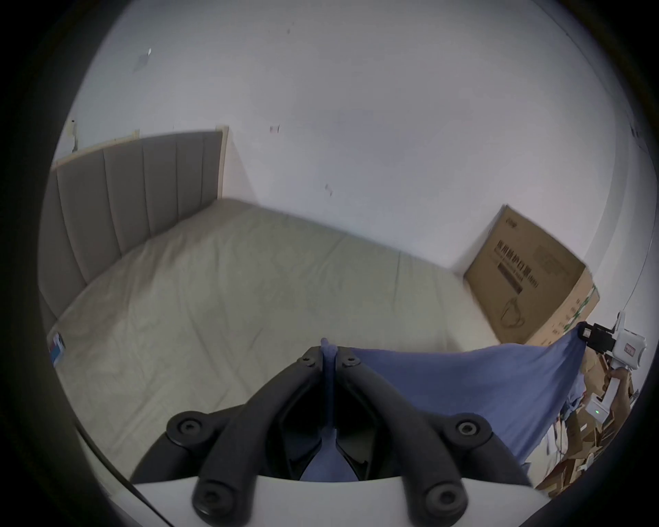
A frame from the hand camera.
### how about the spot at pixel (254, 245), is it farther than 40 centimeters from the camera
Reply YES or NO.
YES

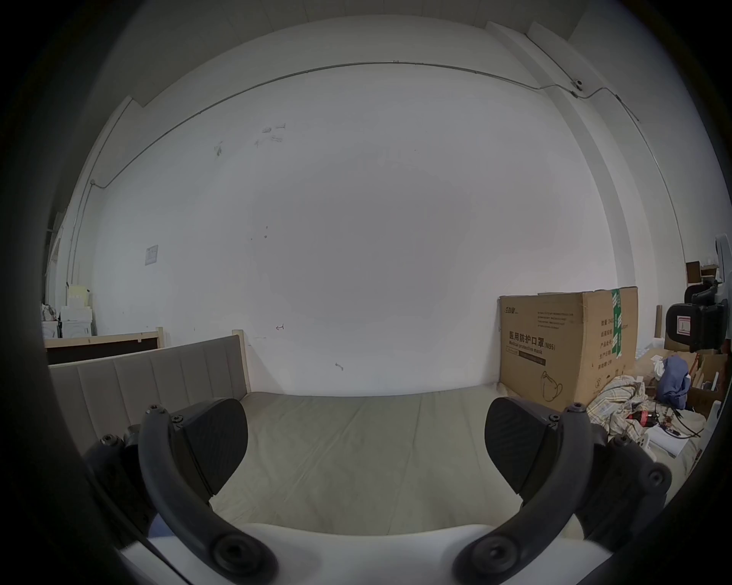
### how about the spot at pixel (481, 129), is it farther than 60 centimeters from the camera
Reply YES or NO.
YES

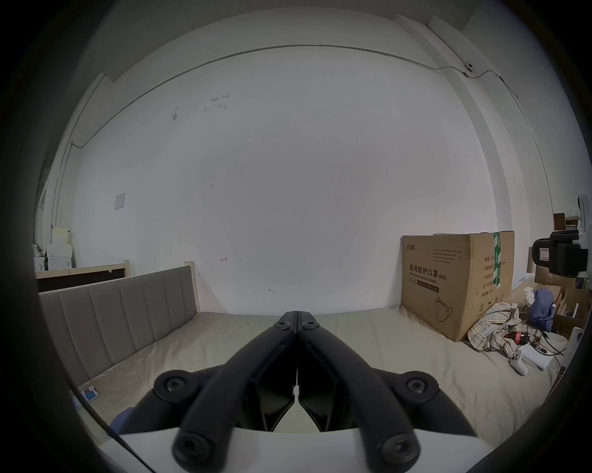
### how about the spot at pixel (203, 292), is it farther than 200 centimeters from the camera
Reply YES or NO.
NO

